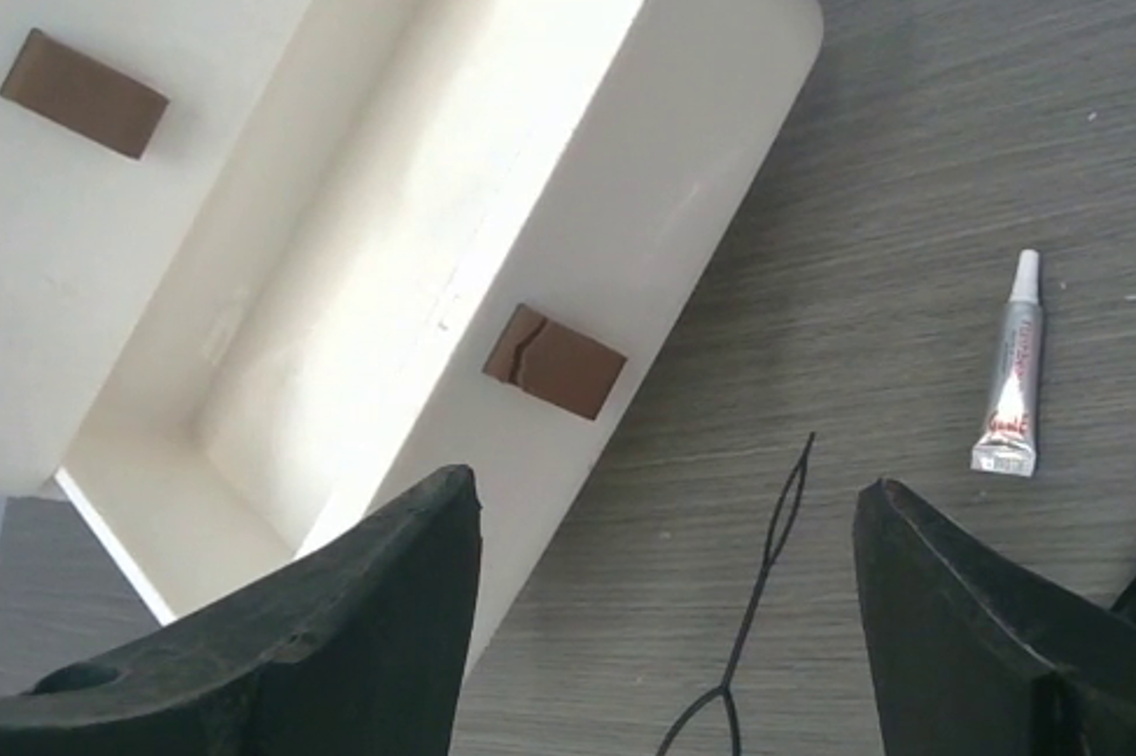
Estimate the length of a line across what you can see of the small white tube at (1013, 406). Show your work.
Actual size ≈ 5.8 cm
Edges: (1001, 472), (1037, 289)
Size in pixels = √((1037 − 1001)² + (472 − 289)²) = 187 px
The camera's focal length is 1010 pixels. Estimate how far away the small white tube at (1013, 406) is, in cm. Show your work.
Distance = focal length × actual size ÷ size in pixels = 1010 × 5.8 ÷ 187 = 31.3 cm
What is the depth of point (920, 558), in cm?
10.8
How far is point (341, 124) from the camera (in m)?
0.367
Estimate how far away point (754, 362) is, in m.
0.373
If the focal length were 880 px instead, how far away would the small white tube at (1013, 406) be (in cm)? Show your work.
Distance = focal length × actual size ÷ size in pixels = 880 × 5.8 ÷ 187 = 27.3 cm
